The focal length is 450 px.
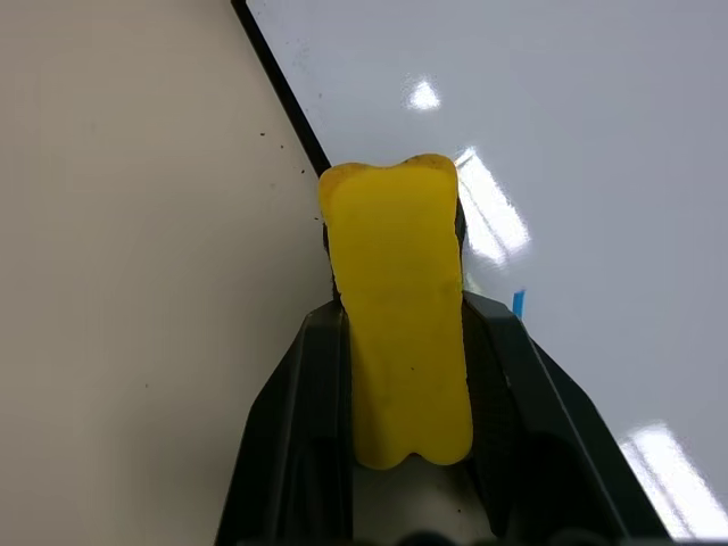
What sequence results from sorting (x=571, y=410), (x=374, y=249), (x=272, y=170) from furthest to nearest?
1. (x=272, y=170)
2. (x=374, y=249)
3. (x=571, y=410)

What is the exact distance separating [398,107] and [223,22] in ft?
0.24

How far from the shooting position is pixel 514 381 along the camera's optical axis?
0.219ft

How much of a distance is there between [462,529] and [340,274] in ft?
0.21

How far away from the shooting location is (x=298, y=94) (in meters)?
0.14

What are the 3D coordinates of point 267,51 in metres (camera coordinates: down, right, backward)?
(-0.074, -0.030, -0.149)

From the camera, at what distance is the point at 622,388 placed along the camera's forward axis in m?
0.10

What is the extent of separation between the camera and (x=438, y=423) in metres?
0.08

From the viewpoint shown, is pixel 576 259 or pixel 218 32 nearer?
pixel 576 259

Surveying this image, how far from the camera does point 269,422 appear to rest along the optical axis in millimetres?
65

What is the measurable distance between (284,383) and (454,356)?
0.03 m

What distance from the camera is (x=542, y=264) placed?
4.46 inches

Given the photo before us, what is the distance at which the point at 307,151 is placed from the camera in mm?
135

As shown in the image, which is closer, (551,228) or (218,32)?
(551,228)

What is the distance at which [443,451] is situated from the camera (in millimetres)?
82

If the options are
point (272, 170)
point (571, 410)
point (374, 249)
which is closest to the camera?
point (571, 410)

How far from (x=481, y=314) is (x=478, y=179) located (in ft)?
0.17

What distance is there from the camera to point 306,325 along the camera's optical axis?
0.08 m

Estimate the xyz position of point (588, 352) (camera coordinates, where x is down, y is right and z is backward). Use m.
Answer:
(0.019, 0.055, -0.106)

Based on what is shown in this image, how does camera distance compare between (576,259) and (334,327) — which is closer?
(334,327)

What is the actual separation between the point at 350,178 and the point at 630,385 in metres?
0.08

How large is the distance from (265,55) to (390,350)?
0.11 metres

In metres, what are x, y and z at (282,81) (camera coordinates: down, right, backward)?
(-0.062, -0.024, -0.144)
